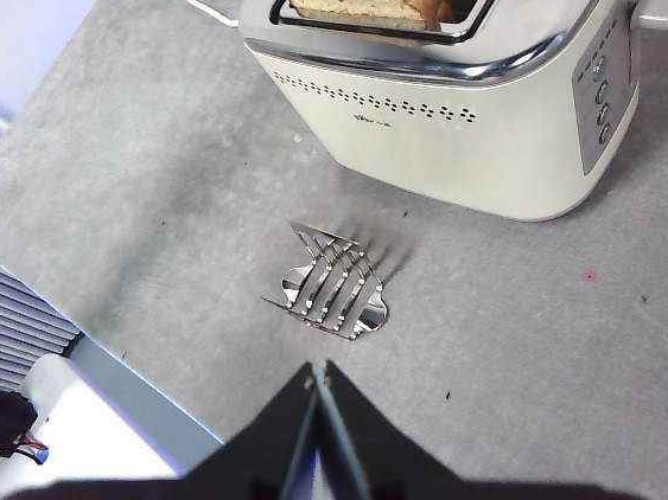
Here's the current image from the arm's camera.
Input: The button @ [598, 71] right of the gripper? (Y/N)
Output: Y
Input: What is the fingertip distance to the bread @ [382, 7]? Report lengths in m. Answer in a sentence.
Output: From the end effector fingertips to the bread @ [382, 7] it is 0.272 metres.
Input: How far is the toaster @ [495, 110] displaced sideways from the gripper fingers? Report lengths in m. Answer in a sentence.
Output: To line the gripper up with the toaster @ [495, 110], it needs to move 0.099 metres right.
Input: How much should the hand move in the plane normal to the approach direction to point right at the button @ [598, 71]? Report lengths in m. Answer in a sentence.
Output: To line the gripper up with the button @ [598, 71] in its own frame, it should move 0.161 metres right and 0.068 metres up.
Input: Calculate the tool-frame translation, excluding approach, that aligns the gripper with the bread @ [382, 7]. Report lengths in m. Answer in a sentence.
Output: In gripper coordinates, pointing the fingers straight at the bread @ [382, 7] calls for a shift of 0.037 metres right and 0.103 metres up.
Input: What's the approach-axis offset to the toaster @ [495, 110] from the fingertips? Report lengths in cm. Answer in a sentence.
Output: For the fingertips to be even with the toaster @ [495, 110], the arm must advance 21.1 centimetres.
